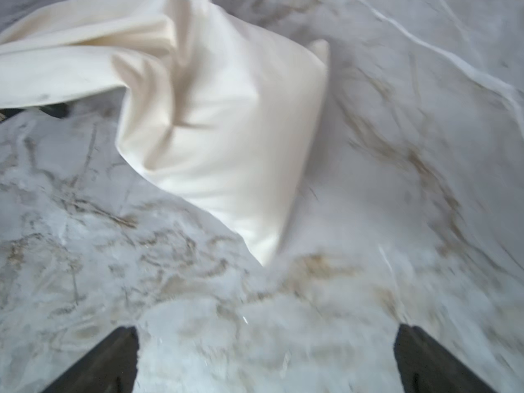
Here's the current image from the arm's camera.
Input: Compute the x-y correction (tool frame, no approach) needed to point the gripper at the cream cloth soil bag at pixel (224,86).
(a) left 3.2 centimeters, down 5.9 centimeters (b) right 3.2 centimeters, up 5.9 centimeters (c) left 3.2 centimeters, up 5.9 centimeters (d) right 3.2 centimeters, down 5.9 centimeters
Output: c
Input: Given the gripper's current pointing direction, how far ahead of the fingertips is the cream cloth soil bag?
(a) 27.8 centimeters (b) 6.0 centimeters (c) 12.9 centimeters
Output: c
